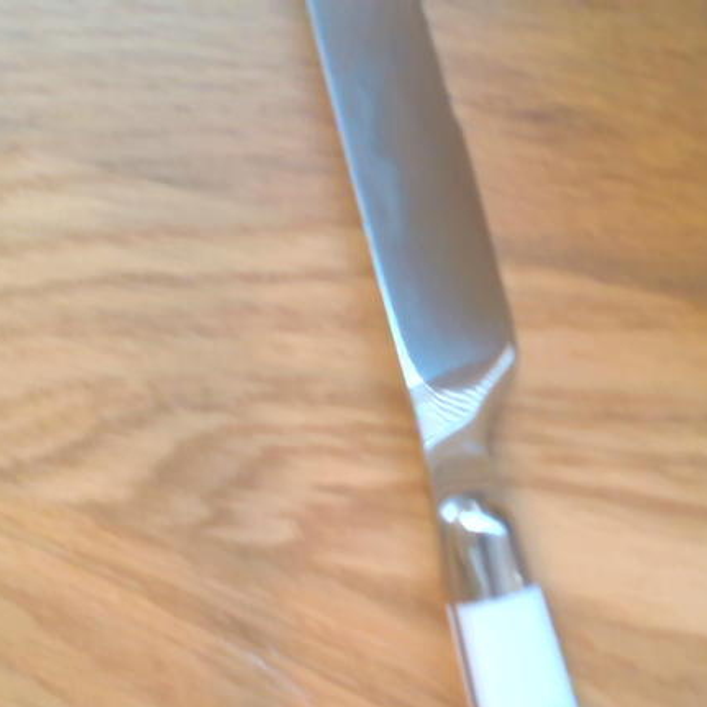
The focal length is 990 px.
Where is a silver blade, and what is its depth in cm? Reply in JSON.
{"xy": [402, 135], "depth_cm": 15.2}
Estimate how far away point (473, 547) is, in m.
0.145
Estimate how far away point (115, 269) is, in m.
0.149
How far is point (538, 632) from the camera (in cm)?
14.3
